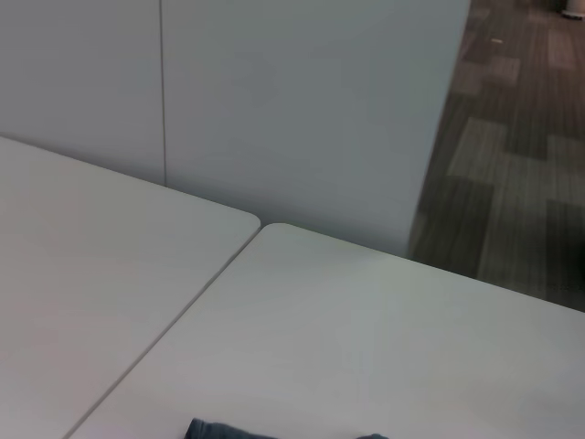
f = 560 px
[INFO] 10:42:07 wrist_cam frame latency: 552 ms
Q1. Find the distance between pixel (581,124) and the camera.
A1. 3.337 m

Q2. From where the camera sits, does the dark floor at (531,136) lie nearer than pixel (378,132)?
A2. no

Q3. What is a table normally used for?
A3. It is used for holding things or working on.

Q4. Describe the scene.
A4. Two pale surfaces with rounded corners sit side by side in front of a light grey partition. To the right, a dark brown patterned floor is visible. Some dark bluish material just shows at the bottom edge.

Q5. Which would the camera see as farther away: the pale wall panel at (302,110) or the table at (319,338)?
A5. the pale wall panel

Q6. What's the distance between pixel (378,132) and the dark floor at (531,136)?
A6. 2.711 m

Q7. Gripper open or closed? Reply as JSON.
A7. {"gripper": "unclear"}

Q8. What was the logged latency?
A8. 552 ms

